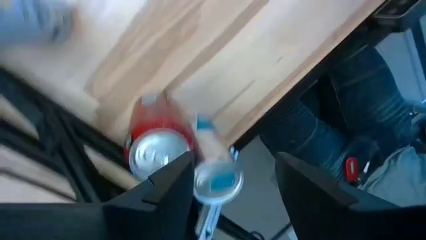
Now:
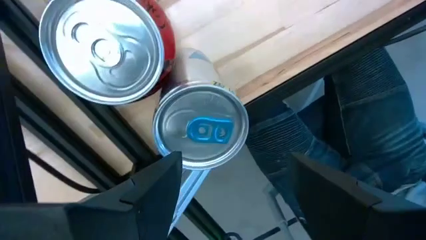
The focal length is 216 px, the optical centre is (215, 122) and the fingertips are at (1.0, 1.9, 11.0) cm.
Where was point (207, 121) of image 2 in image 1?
[220, 178]
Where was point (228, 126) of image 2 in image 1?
[232, 177]
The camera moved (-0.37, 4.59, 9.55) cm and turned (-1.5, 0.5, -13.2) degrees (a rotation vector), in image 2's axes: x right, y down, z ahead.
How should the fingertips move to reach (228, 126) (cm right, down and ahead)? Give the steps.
Same point in image 1: (232, 177)
Lens distortion: small
Corrected for the turn = (232, 177) rotated by (1.5, -0.5, 13.2) degrees = (218, 173)
Parallax in y = 173 − 126 = 47 px
Pixels from centre = 173 − 122 = 51 px
Depth = (focal length × move down − pixels from centre × move ahead) / parallax = (216 × 4.59 − 51 × 9.55) / 47 = (991.44 − 487.05) / 47 = 504.39 / 47 = 10.7 cm
Right of the camera = (x − centre x) × depth / focal length = (228 − 215) × 10.7 / 216 = 0.6 cm
Down from the camera = (y − centre y) × depth / focal length = (126 − 122) × 10.7 / 216 = 0.2 cm
Offset = (right, down, depth) − fingertips = (0.6, 0.2, 10.7) − (1.0, 1.9, 11.0) = (-0.4, -1.7, -0.3) cm
Between the fingers? maybe
